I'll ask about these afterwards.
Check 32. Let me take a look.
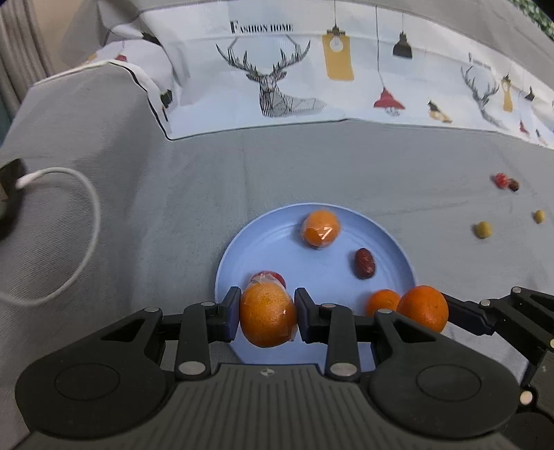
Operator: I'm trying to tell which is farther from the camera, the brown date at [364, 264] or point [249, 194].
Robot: Point [249, 194].
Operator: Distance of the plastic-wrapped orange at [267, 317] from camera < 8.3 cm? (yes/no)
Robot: No.
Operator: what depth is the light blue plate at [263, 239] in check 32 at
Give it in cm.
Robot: 26.7 cm.
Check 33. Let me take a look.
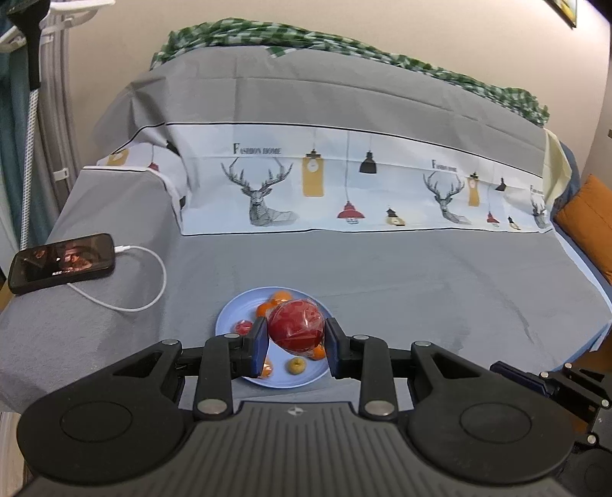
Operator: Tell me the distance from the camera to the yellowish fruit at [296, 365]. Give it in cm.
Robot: 39.2 cm.
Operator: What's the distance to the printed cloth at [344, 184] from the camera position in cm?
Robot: 77.5 cm.
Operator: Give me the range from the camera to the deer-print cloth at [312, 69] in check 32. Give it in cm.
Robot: 43.9 cm.
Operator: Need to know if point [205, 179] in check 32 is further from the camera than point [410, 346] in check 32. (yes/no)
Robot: Yes.
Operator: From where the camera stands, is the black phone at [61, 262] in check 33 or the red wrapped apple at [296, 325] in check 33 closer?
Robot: The red wrapped apple.
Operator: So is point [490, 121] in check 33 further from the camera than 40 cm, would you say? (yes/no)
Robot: Yes.
